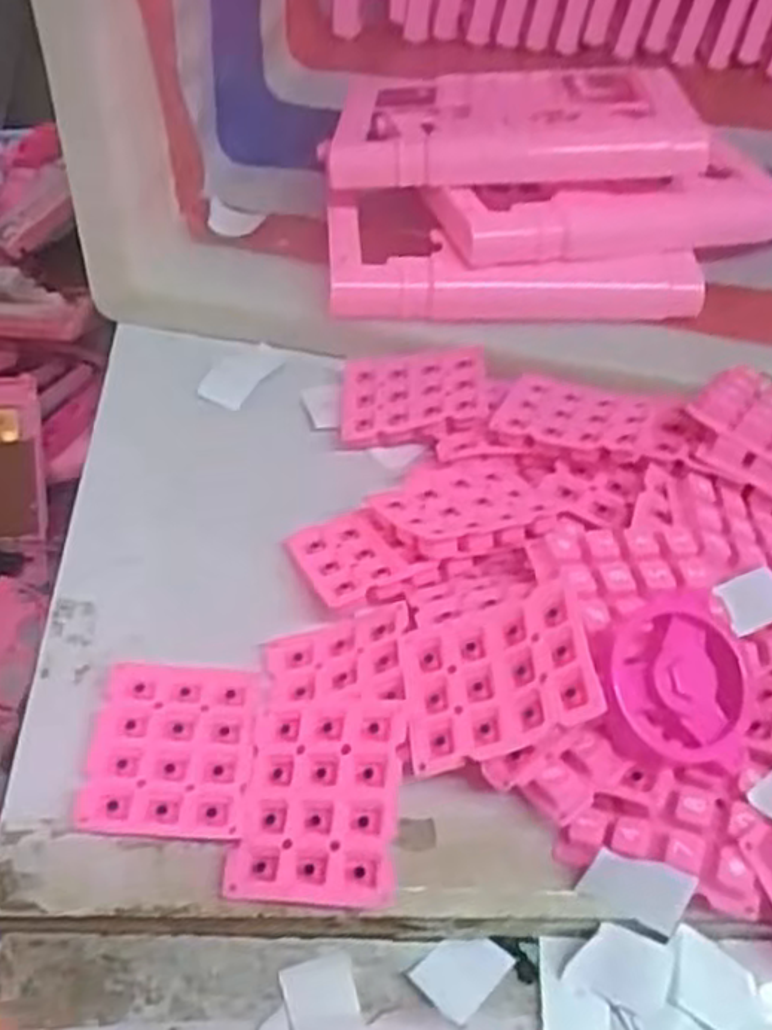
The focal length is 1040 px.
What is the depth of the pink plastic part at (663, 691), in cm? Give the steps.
Endpoints: (673, 592), (673, 768)
Real size ≈ 5.2 cm
Size in pixels = 768 - 592 = 176 px
Depth = focal length * real size / size in pixels = 1040 * 5.2 / 176 = 30.7 cm
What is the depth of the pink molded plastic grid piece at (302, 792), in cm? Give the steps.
Endpoints: (327, 701), (327, 907)
Real size ≈ 6.1 cm
Size in pixels = 907 - 701 = 206 px
Depth = focal length * real size / size in pixels = 1040 * 6.1 / 206 = 30.8 cm
